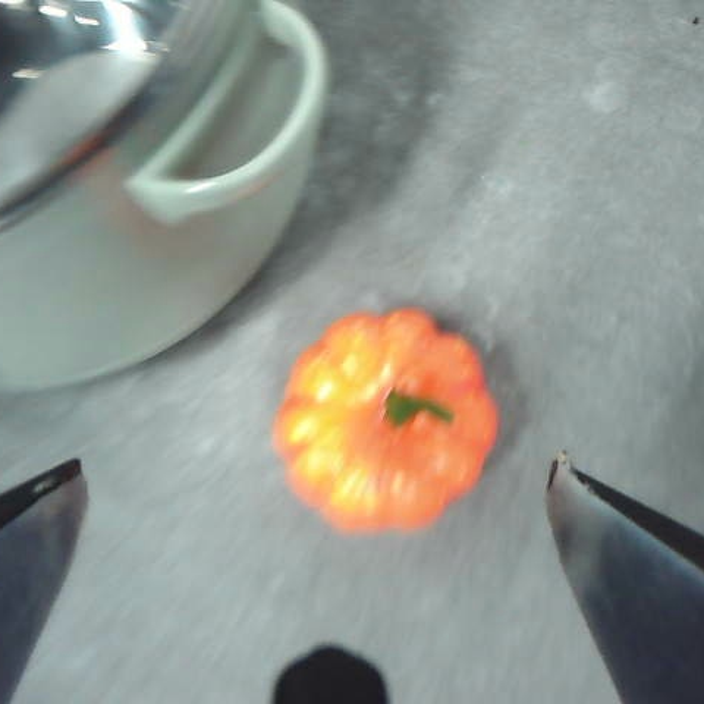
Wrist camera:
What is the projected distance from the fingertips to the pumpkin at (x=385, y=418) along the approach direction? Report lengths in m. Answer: Close to 0.092 meters.
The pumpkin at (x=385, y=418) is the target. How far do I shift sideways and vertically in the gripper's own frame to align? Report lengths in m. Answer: The gripper should go 0.023 meters to the right and 0.034 meters down.
